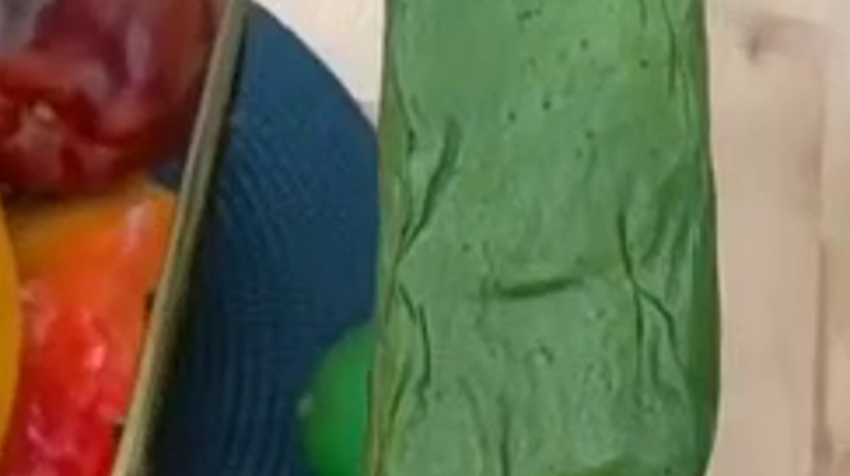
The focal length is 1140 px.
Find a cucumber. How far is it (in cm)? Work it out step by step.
Position in the image: (540, 421)
Endpoints: (379, 323), (715, 323)
Size in pixels = 715 - 379 = 336 px
Physical size ≈ 3.0 cm
Depth = focal length * physical size / size in pixels = 1140 * 3.0 / 336 = 10.2 cm
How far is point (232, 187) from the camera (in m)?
0.350
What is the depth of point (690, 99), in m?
0.105
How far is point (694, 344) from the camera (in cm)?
10.0
